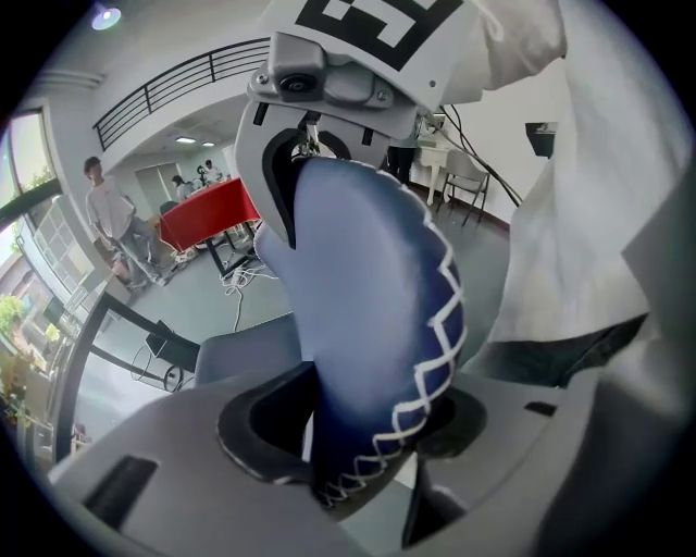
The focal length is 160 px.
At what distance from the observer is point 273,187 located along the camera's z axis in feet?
0.328

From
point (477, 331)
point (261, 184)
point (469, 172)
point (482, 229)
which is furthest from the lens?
point (482, 229)

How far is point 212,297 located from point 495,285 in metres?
2.338

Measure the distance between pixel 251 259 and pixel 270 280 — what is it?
448 mm

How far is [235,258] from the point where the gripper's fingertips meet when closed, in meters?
1.920

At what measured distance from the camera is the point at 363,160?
101mm

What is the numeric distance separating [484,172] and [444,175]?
0.738 m

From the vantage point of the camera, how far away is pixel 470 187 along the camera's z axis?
1.402 metres

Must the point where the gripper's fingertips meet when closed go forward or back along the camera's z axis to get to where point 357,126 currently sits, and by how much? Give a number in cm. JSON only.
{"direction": "back", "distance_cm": 2.8}

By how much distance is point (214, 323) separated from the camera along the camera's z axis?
0.999 m

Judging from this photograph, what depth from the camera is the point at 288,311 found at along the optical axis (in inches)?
40.59

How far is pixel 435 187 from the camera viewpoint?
1938 mm

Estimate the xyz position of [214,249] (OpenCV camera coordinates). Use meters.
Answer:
(-1.162, -0.250, 1.163)

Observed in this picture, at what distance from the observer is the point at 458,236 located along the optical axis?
147.5 centimetres

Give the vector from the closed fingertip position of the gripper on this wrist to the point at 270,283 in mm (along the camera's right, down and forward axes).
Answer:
(-642, -17, 1115)

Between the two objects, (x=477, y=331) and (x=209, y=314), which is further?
(x=209, y=314)

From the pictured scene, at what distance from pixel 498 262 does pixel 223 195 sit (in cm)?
223.1

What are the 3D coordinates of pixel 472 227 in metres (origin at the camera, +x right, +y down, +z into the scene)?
(1.387, -0.579, 1.568)

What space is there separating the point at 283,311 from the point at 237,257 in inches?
40.39

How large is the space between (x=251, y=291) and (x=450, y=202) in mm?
2688

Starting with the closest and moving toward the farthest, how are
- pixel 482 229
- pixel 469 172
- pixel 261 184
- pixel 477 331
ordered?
pixel 261 184
pixel 477 331
pixel 469 172
pixel 482 229

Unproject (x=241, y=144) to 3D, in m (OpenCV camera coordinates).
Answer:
(-0.068, -0.085, 0.074)

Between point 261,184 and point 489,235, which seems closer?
point 261,184

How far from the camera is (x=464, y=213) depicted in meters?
1.797

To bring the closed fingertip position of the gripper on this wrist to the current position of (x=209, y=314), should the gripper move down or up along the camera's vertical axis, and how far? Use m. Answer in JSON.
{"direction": "down", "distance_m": 0.236}

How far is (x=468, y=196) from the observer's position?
179.2 centimetres

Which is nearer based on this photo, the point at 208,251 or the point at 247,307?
the point at 247,307
